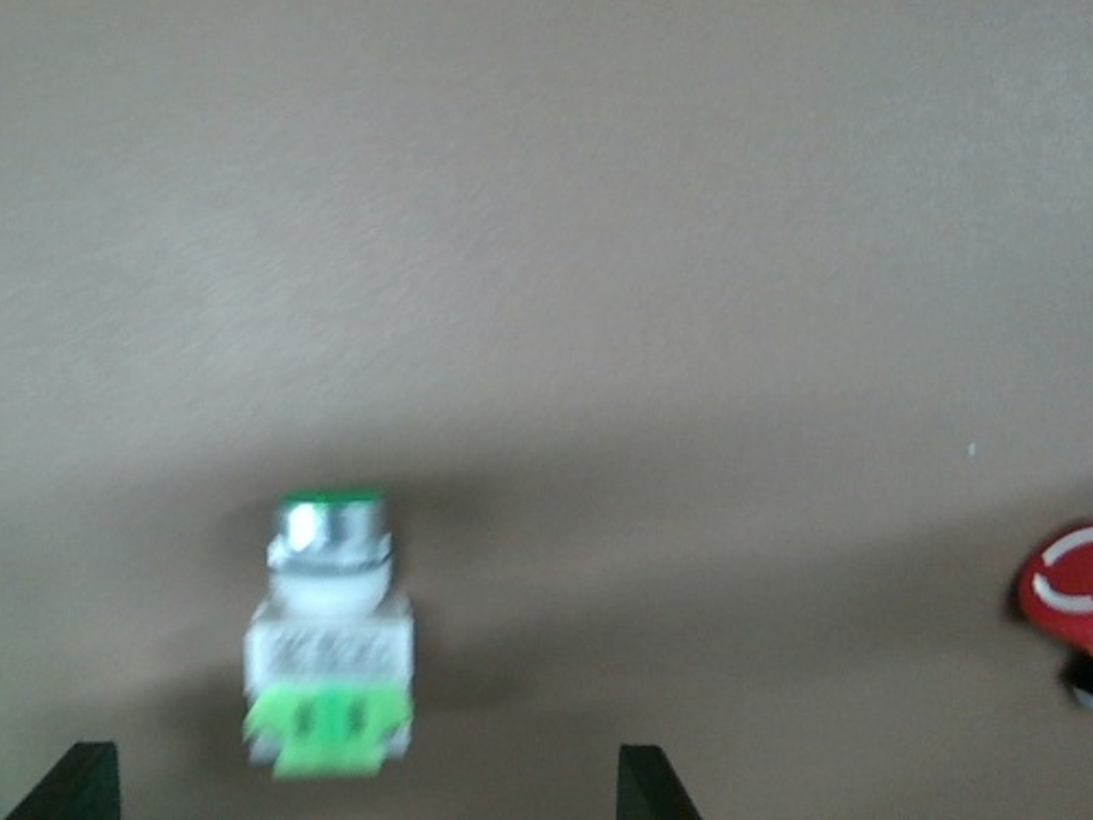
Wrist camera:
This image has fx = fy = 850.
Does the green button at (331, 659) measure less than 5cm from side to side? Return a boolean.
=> True
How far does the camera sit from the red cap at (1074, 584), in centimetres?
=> 21cm
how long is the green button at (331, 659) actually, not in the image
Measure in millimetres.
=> 61mm
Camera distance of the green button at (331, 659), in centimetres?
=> 18cm
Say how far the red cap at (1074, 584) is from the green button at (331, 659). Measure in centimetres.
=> 19cm
